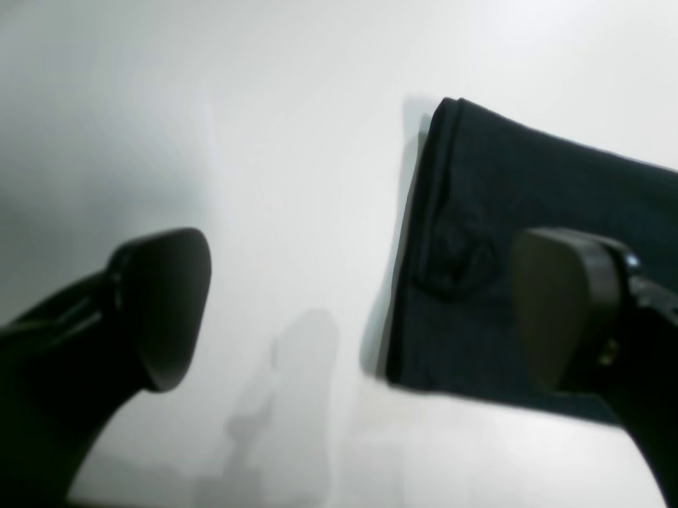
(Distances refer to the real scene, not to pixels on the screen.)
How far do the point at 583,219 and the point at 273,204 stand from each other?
0.204 metres

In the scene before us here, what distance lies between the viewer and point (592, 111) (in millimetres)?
254

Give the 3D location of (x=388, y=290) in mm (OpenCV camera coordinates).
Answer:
(31, 22, 234)

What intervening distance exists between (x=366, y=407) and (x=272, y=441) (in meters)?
0.057

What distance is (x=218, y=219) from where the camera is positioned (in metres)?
0.237

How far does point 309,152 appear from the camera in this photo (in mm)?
245

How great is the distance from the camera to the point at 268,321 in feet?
0.751

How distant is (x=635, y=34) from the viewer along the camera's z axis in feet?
0.866

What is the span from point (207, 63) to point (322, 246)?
13.8 centimetres

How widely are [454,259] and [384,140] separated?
8.9cm

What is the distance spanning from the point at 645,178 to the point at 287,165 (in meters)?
0.241

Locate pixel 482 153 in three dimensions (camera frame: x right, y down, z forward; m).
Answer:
(0.095, -0.066, 0.246)

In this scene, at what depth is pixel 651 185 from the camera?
0.247m

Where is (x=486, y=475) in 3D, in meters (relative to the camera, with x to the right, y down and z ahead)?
(0.088, 0.132, 0.220)

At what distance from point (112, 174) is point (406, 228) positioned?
180 millimetres

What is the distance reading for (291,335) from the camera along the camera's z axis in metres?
0.228

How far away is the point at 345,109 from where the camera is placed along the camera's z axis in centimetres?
24.9

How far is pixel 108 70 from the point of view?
24.9cm
